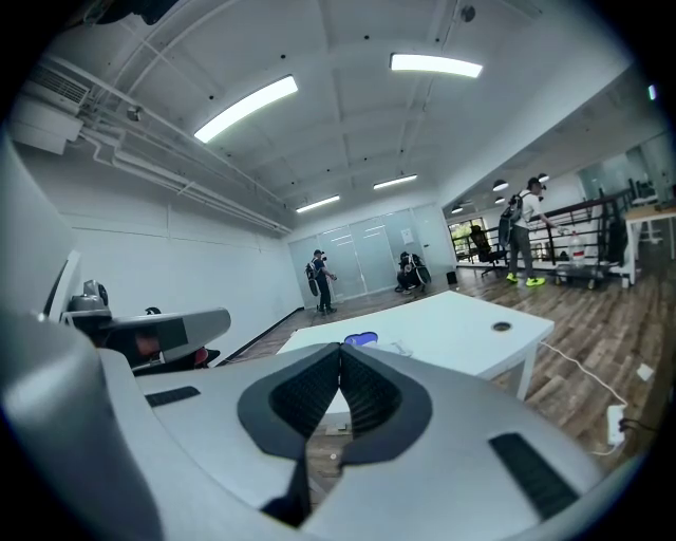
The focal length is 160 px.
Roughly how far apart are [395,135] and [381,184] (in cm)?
120.5

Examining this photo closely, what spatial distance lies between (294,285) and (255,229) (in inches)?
84.51

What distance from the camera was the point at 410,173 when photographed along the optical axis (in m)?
4.37

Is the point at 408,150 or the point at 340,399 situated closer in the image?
the point at 340,399

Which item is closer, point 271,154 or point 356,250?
point 271,154

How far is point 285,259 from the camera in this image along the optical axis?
5.07m

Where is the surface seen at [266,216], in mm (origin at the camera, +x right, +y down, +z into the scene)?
(-2065, -1468, 4207)

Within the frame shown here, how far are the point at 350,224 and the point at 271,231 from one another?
247.0cm

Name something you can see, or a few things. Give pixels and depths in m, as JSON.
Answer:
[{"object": "blue lid", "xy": [361, 340], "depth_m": 0.458}]

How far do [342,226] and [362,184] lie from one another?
1.55m

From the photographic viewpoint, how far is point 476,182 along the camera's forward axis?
2.63 m

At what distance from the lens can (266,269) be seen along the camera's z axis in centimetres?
394.1

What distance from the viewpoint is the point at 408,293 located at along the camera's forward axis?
3643 millimetres

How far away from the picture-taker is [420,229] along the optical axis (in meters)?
4.57

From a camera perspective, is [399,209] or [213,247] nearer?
[213,247]

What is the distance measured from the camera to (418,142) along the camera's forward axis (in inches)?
124.82

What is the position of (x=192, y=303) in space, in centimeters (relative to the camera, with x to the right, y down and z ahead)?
(-213.3, 52.9, 181.5)

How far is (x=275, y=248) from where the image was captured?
15.196ft
